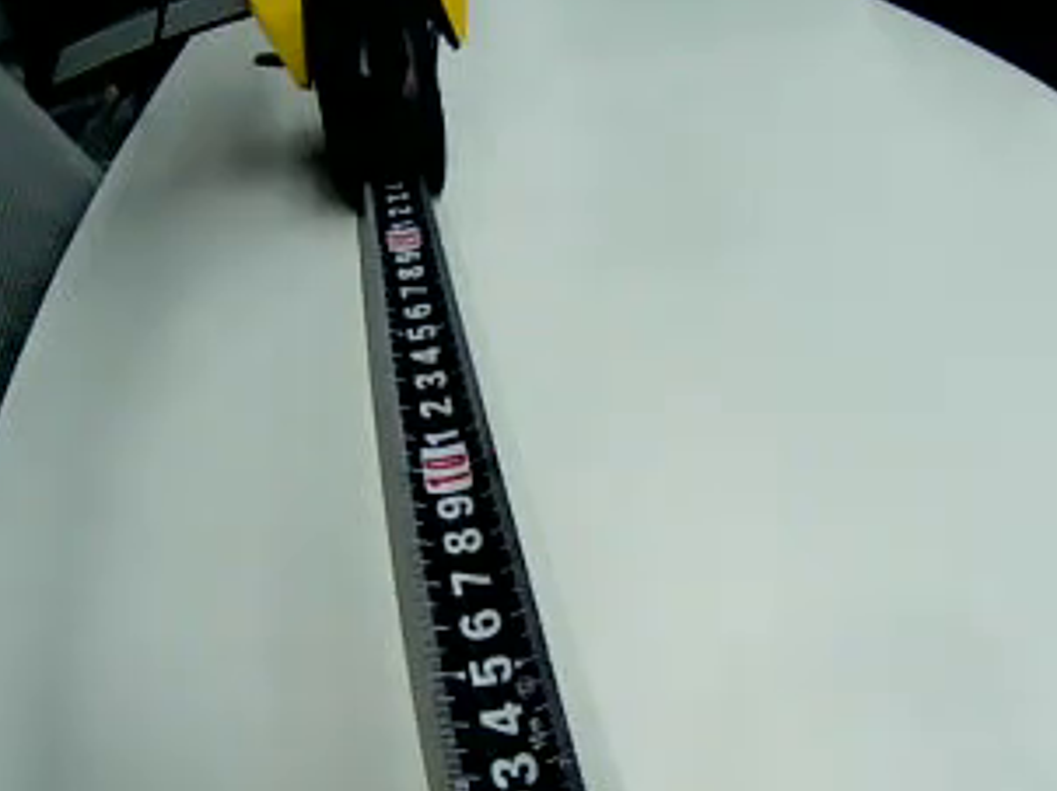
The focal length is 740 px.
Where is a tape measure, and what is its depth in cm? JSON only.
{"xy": [491, 722], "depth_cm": 13.2}
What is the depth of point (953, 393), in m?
0.189
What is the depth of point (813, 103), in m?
0.313
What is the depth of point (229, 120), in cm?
34.3
